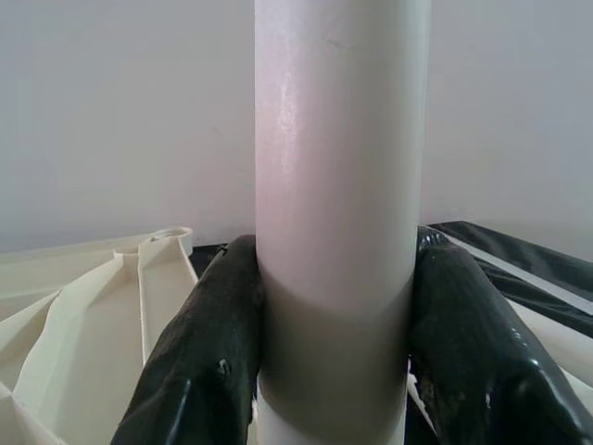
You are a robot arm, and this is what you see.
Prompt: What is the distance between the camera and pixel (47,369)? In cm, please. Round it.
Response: Somewhere near 26 cm.

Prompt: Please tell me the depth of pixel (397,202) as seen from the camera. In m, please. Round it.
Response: Around 0.07 m.

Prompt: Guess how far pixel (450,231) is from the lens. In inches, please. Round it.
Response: I'd say 28 in.

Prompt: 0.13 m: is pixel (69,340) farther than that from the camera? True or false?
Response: true

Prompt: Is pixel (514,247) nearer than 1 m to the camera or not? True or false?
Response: true

